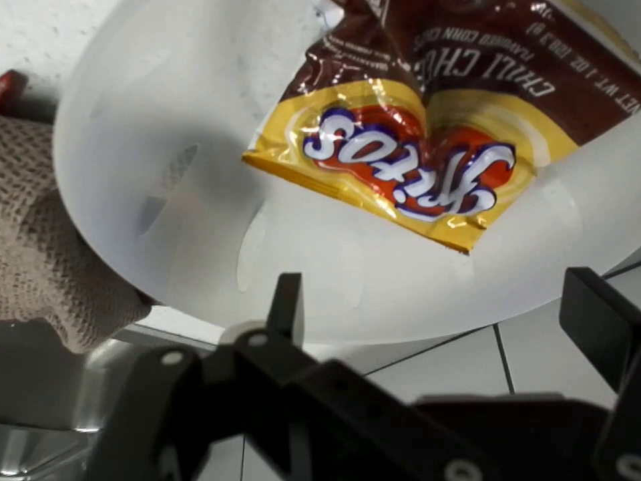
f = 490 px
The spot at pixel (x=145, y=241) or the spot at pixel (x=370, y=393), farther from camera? That would be the spot at pixel (x=145, y=241).
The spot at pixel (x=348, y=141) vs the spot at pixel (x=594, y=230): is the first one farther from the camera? No.
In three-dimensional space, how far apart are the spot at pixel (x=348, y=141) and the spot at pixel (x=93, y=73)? Roughly 7.4 centimetres.
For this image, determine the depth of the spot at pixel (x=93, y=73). Roughly 13.2 centimetres.
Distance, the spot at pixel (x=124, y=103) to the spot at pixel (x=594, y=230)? About 17.4 centimetres.
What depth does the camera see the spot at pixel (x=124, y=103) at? It's roughly 15.0 centimetres from the lens.
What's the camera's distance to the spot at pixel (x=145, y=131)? About 16.7 centimetres from the camera.
